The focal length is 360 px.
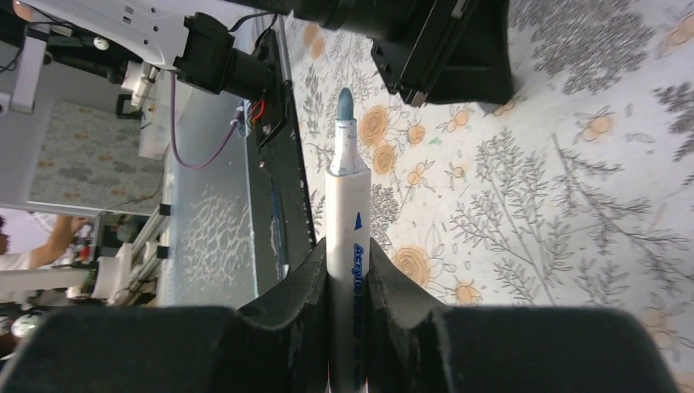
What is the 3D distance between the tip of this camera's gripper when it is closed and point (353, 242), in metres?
0.054

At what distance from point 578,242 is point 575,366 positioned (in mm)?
203

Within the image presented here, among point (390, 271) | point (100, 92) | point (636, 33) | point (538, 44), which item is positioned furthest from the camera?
point (100, 92)

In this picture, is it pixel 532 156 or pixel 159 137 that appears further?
pixel 159 137

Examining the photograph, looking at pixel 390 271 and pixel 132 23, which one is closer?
pixel 390 271

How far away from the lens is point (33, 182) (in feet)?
6.093

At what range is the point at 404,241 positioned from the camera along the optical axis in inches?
11.59

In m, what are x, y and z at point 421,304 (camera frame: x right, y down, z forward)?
(0.016, 0.023, 0.078)

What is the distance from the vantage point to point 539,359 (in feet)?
0.101

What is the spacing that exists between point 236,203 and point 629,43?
1.629 feet

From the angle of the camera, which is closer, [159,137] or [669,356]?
[669,356]

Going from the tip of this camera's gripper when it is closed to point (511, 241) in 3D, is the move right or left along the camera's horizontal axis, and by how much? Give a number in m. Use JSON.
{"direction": "right", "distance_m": 0.105}

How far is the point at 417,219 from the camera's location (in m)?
0.288

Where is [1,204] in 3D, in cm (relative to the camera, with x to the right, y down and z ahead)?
(-173.3, 1.8, 173.9)

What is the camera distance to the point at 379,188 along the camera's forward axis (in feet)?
1.074

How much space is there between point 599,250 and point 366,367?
0.157 metres

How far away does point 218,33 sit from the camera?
1.460ft

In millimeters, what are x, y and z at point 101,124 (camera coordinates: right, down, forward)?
(-1576, -485, 2220)

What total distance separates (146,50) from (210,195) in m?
0.298

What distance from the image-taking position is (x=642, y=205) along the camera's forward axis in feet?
0.595

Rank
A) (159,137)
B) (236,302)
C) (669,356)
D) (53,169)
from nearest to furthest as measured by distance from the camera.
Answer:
(669,356)
(236,302)
(159,137)
(53,169)

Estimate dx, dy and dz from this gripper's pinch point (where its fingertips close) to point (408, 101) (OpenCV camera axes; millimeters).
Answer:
(32, -71, 38)

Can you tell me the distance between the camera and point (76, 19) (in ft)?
1.112

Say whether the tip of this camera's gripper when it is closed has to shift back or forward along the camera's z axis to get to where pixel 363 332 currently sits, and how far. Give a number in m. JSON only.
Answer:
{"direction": "back", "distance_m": 0.044}

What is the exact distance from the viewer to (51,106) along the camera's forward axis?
2085mm

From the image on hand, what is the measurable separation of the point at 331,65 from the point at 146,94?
47.02 inches

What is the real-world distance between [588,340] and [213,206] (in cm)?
64.8
